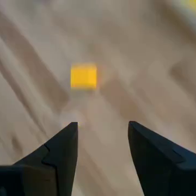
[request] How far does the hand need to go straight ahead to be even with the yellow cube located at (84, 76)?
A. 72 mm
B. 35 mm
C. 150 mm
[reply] C
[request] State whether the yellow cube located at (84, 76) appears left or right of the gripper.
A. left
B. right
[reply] A
